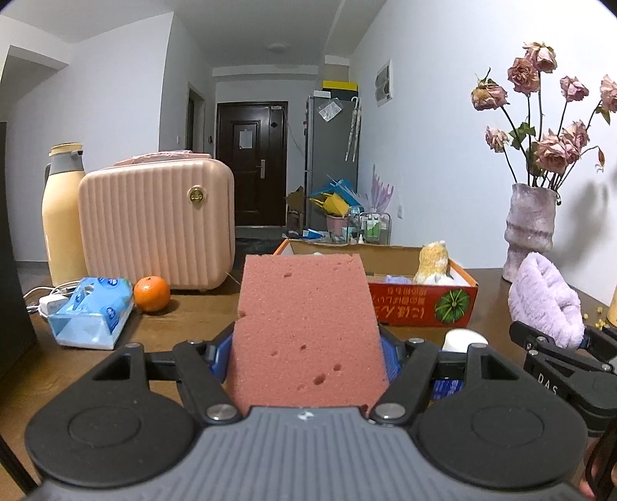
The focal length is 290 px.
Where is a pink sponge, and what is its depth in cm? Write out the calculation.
Pixel: (305, 328)
Edges: (233, 334), (379, 330)
Apparent size = √((379 - 233)² + (334 - 330)²) = 146 px
True size ≈ 6.6 cm
Depth = focal length · true size / apparent size = 290 · 6.6 / 146 = 13.1 cm
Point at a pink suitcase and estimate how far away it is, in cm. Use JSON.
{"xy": [154, 227], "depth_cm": 45.0}
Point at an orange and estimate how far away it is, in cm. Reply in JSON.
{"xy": [151, 294], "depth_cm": 40.8}
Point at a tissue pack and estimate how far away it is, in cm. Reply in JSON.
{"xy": [93, 312], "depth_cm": 29.3}
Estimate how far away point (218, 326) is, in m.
0.40
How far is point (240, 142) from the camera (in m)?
4.47
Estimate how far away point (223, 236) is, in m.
0.48
